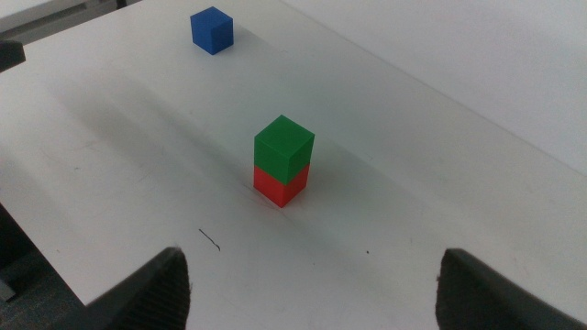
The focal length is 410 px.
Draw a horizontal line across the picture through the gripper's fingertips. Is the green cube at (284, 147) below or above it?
above
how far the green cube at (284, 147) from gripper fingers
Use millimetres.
348
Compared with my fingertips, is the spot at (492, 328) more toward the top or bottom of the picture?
bottom
